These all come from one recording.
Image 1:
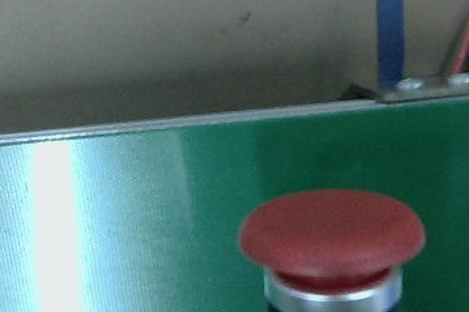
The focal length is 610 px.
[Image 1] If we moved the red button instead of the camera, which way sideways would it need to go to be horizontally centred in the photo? left
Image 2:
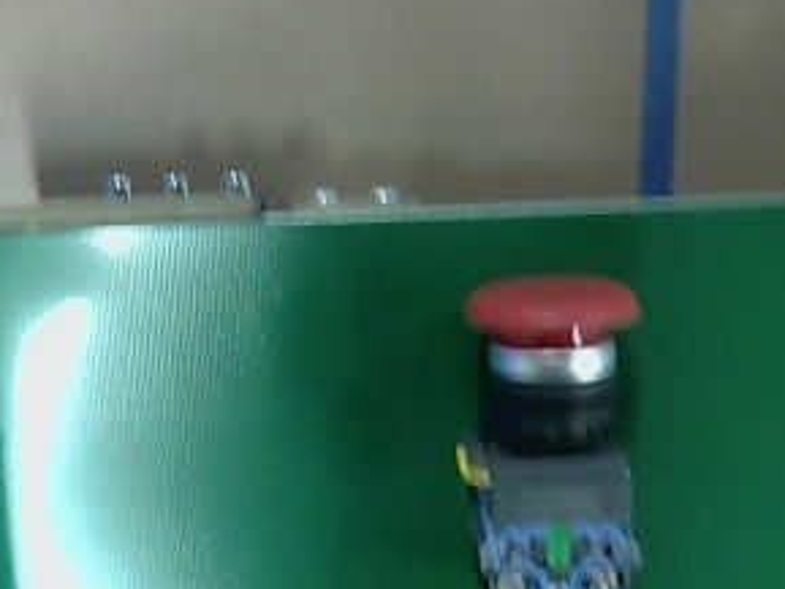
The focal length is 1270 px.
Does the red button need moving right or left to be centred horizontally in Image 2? left
